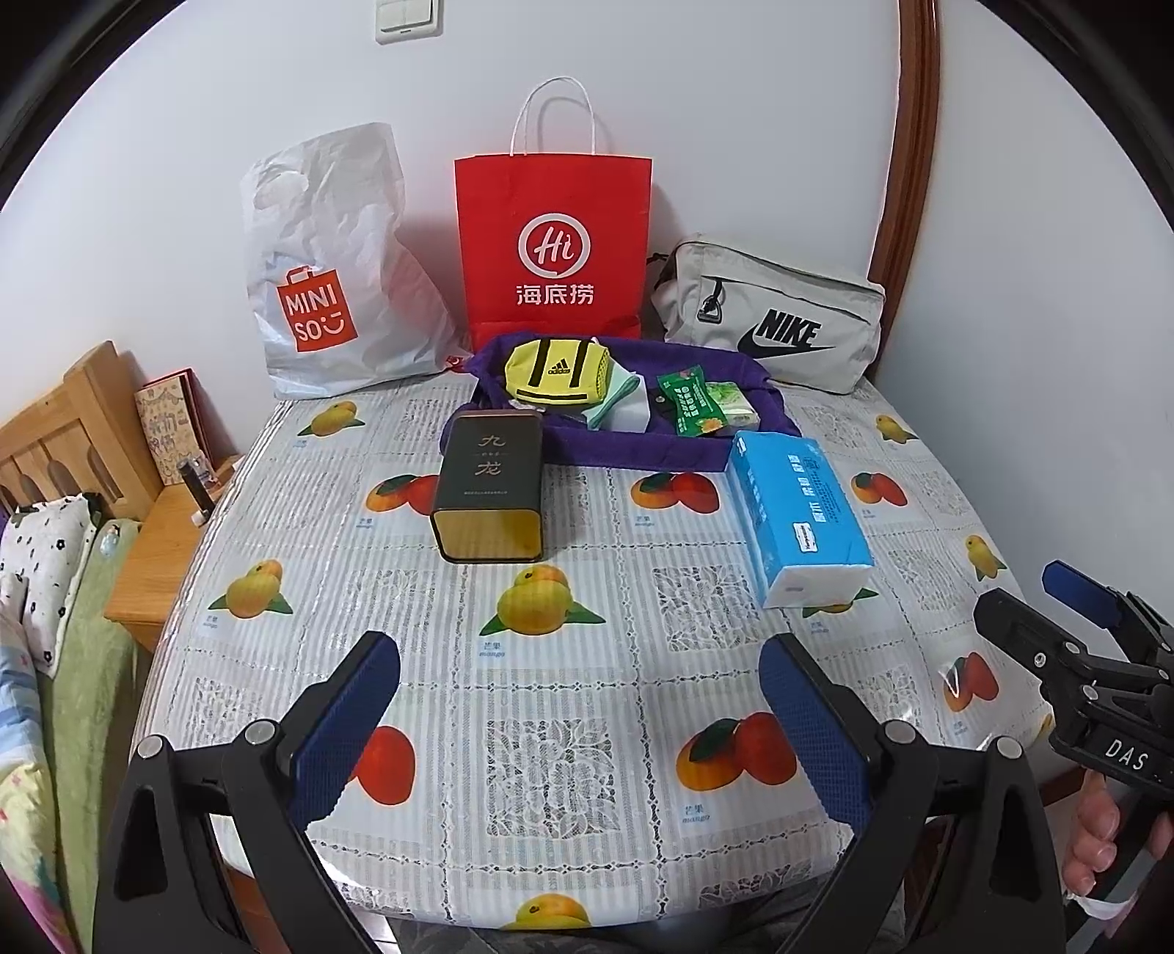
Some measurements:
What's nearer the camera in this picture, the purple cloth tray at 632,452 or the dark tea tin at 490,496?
the dark tea tin
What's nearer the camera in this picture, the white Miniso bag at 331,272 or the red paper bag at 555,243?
the white Miniso bag
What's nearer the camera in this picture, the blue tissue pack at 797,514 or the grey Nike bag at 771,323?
the blue tissue pack
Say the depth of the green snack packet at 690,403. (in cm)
49 centimeters
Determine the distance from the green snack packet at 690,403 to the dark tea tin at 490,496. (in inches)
11 inches
